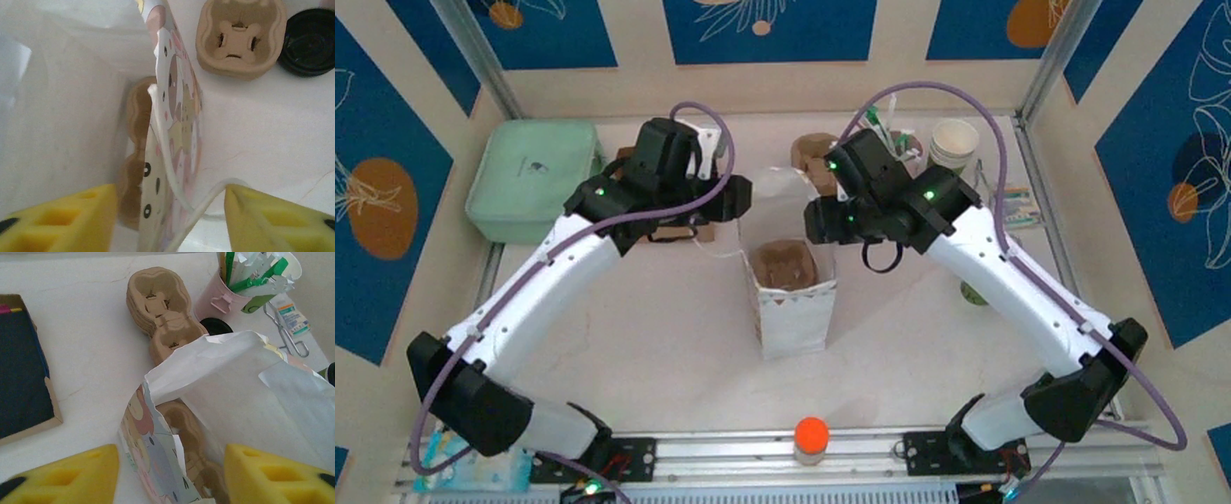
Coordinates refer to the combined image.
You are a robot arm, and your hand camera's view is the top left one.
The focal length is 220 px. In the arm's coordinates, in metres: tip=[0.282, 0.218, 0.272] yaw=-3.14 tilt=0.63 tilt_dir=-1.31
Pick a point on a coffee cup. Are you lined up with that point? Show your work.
Coffee cup: at (316, 41)
Going straight down, the gripper lands at: (200, 160)
Gap right in the picture ≈ 0.163 m
Gap up in the picture ≈ 0.167 m
Picture right, in the arm's axes = (cos(yaw), sin(yaw)) = (cos(-3.14), sin(-3.14)) = (-1.000, -0.002)
Picture up, in the arm's axes = (-sin(yaw), cos(yaw)) = (0.002, -1.000)
Move = gap right × picture right + gap up × picture up = 0.163 × (-1.000, -0.002) + 0.167 × (0.002, -1.000) = (-0.163, -0.167) m
Goal = tip + move = (0.282, 0.218) + (-0.163, -0.167) = (0.119, 0.051) m
Length of the move = √((-0.163)² + (-0.167)²) = 0.233 m
Lined up (within 0.02 m)? 0.233 ≥ 0.02, so no
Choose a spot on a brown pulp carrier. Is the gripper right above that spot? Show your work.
Brown pulp carrier: at (240, 28)
Going straight down, the gripper lands at: (200, 160)
Gap right in the picture ≈ 0.061 m
Gap up in the picture ≈ 0.187 m
Picture right, in the arm's axes = (cos(yaw), sin(yaw)) = (cos(-3.14), sin(-3.14)) = (-1.000, -0.002)
Picture up, in the arm's axes = (-sin(yaw), cos(yaw)) = (0.002, -1.000)
Move = gap right × picture right + gap up × picture up = 0.061 × (-1.000, -0.002) + 0.187 × (0.002, -1.000) = (-0.061, -0.187) m
Goal = tip + move = (0.282, 0.218) + (-0.061, -0.187) = (0.221, 0.031) m
Length of the move = √((-0.061)² + (-0.187)²) = 0.197 m
Lined up (within 0.02 m)? 0.197 ≥ 0.02, so no
